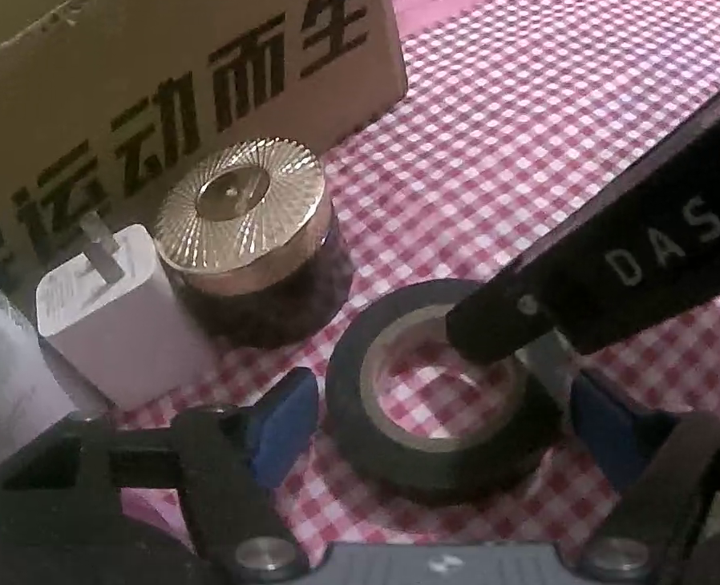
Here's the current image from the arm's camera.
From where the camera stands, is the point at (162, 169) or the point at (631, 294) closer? The point at (631, 294).
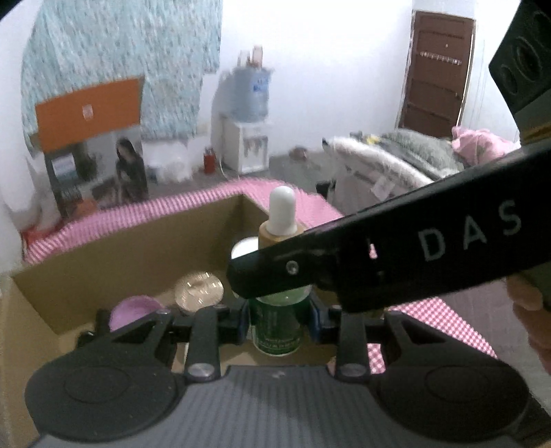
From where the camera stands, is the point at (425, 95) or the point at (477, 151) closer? The point at (477, 151).
